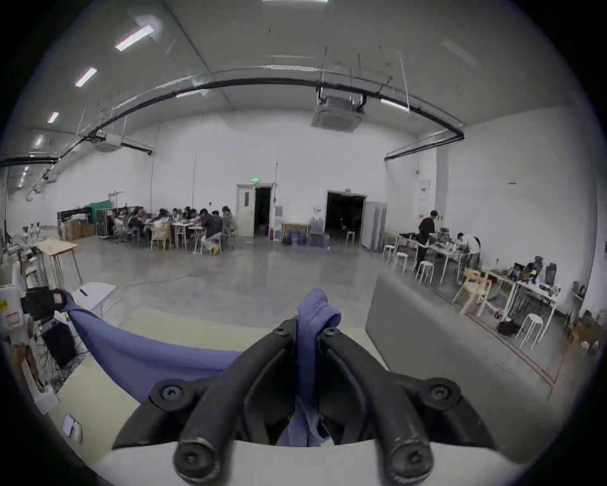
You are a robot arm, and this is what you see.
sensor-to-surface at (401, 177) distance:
6.77m
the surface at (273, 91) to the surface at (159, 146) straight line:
5.70m
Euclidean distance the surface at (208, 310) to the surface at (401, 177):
8.18m
